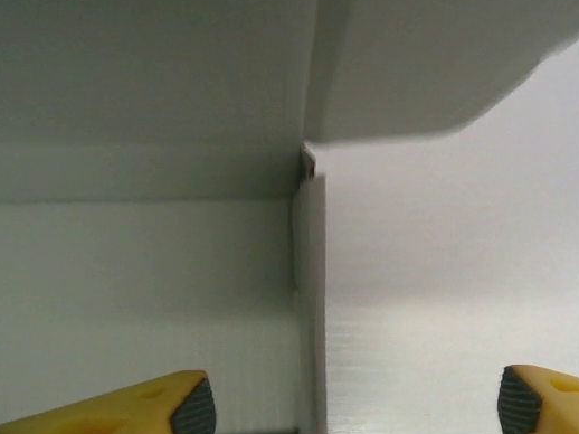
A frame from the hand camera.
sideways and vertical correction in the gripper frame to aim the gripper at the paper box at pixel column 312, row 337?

left 1.6 cm, down 3.2 cm

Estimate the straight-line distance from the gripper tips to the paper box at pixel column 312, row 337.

approx. 6.5 cm

